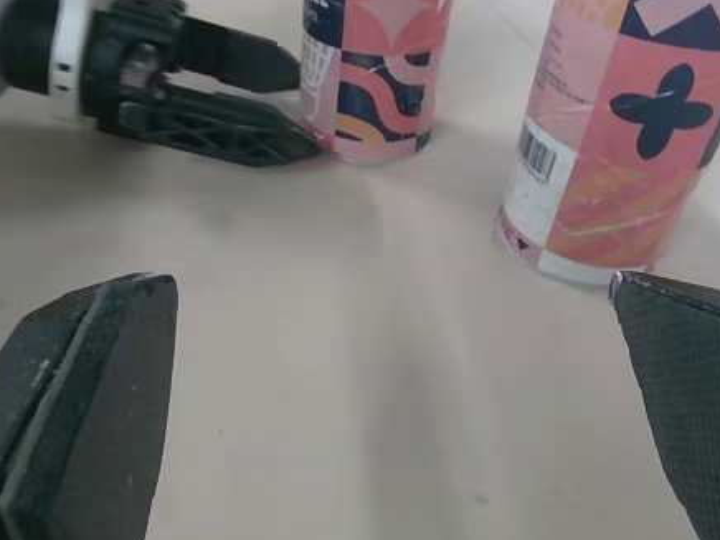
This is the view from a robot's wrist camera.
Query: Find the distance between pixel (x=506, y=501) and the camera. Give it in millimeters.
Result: 179
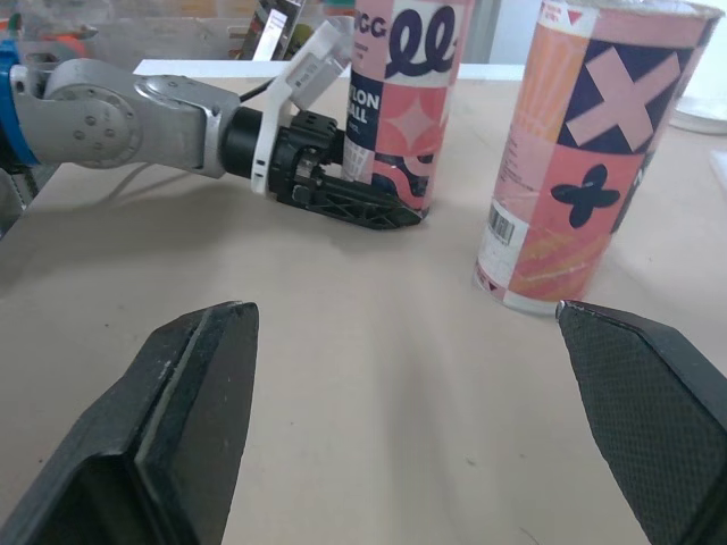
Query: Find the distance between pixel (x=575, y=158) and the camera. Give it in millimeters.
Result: 193
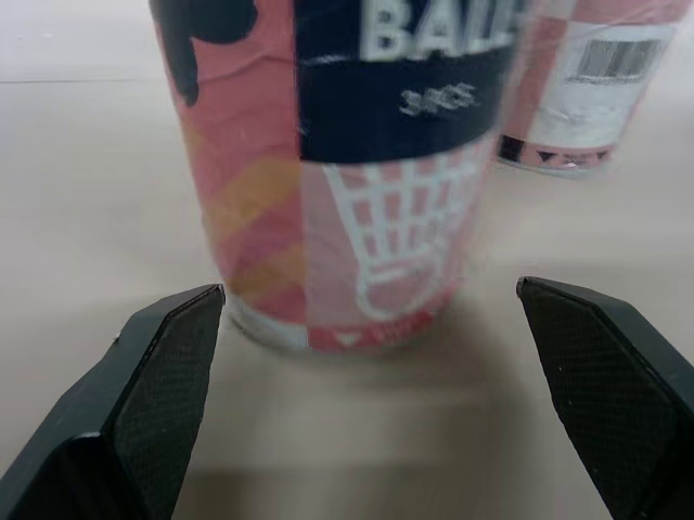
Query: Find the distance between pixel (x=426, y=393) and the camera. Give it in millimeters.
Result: 93
